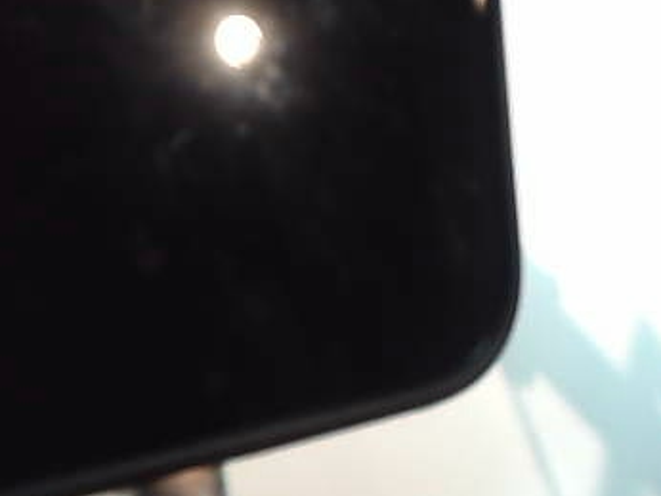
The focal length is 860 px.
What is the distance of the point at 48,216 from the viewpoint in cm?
7.0

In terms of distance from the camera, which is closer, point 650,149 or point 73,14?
point 73,14

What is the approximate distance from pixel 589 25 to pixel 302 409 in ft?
1.27

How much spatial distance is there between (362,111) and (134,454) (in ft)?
0.13

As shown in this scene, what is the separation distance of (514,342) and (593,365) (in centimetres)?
4.3

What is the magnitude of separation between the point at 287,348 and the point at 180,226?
0.049ft

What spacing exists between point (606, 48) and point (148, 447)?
401mm

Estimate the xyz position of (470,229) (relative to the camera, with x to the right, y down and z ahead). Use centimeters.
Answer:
(1.5, -0.2, 9.1)

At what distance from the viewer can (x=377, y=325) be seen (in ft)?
0.28

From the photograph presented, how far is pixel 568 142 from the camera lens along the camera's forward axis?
364 millimetres

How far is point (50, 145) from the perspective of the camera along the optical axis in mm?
70

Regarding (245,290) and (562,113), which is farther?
(562,113)

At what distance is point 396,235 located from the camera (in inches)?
3.43

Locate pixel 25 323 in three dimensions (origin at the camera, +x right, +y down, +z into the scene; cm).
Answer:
(-2.4, 0.6, 6.8)

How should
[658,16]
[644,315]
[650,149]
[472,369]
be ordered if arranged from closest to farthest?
[472,369] → [644,315] → [650,149] → [658,16]

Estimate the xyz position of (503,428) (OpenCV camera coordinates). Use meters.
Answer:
(0.053, 0.055, 0.261)

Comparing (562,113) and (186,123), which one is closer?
(186,123)

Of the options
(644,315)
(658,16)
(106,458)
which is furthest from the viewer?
(658,16)

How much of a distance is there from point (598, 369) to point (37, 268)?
0.27 metres

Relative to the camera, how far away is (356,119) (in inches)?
3.35

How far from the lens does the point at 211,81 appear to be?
7.8 cm

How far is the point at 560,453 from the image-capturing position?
274mm

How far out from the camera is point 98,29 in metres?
0.07
